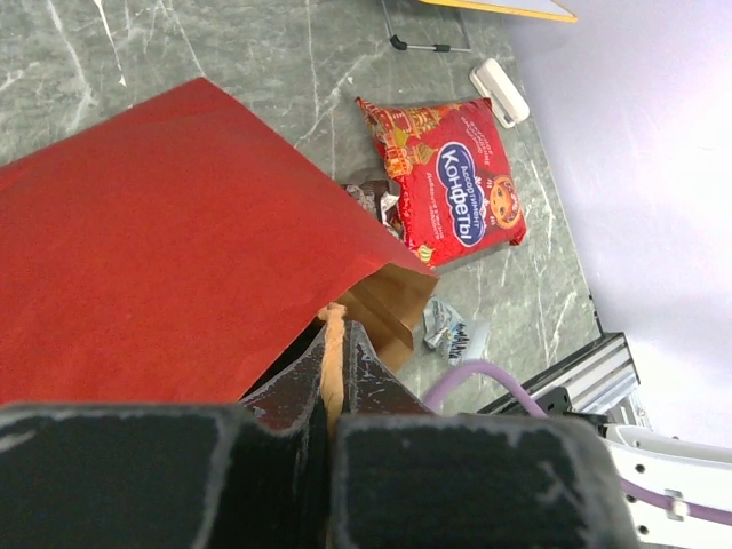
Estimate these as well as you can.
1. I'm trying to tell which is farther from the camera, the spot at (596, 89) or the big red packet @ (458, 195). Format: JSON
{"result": "spot at (596, 89)"}
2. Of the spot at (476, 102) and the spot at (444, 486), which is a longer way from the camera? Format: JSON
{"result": "spot at (476, 102)"}
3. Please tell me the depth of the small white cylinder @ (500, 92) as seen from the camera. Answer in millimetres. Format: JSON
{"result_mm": 654}
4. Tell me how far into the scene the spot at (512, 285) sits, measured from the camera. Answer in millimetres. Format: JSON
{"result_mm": 647}
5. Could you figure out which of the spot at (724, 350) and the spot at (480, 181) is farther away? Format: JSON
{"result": "spot at (724, 350)"}
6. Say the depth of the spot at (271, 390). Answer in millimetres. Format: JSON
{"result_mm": 88}
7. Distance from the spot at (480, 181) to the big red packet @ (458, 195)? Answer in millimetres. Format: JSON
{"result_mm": 43}
